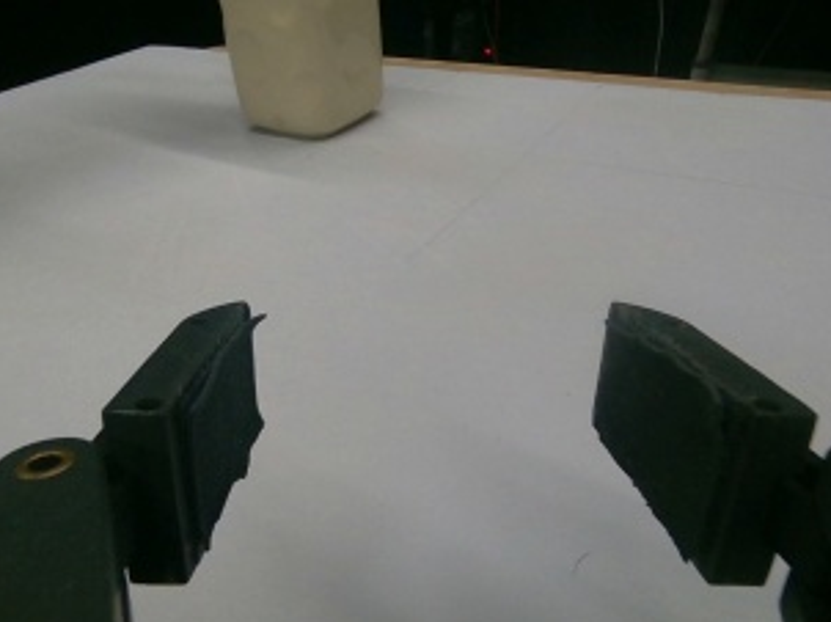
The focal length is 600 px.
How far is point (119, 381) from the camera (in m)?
0.207
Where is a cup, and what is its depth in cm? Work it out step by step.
Pixel: (304, 61)
Edge pixels: (232, 70), (381, 70)
Size in the image = 381 − 232 = 149 px
True size ≈ 9.5 cm
Distance from the camera = focal length × true size / size in the image = 600 × 9.5 / 149 = 38.3 cm
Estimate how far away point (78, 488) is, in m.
0.063
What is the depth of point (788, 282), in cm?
22.3
